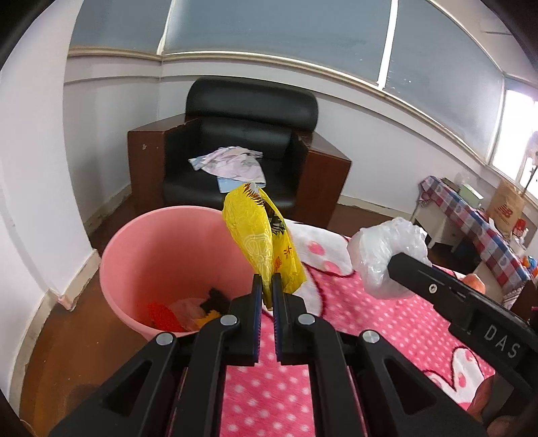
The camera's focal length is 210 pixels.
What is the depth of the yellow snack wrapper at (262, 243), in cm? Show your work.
True span ≈ 3.2 cm
Edge pixels: (243, 253), (287, 231)
Span in pixels = √((287 − 243)² + (253 − 231)²) = 49 px
Depth = focal length × true span ÷ span in pixels = 210 × 3.2 ÷ 49 = 13.7 cm
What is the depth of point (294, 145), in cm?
95.9
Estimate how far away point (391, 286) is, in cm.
12.1
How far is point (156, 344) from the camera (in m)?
0.061
